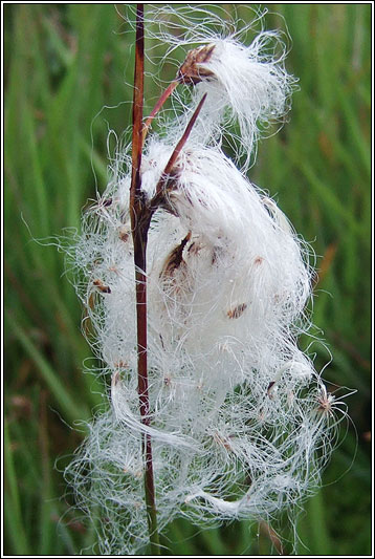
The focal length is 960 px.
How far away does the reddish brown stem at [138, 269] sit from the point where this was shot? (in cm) 13.5 cm
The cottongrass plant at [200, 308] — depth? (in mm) 148 mm
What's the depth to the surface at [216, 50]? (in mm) 140 mm
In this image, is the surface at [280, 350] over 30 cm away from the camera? no
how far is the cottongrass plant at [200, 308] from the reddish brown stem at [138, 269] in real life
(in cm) 1.7 cm
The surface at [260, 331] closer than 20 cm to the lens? yes
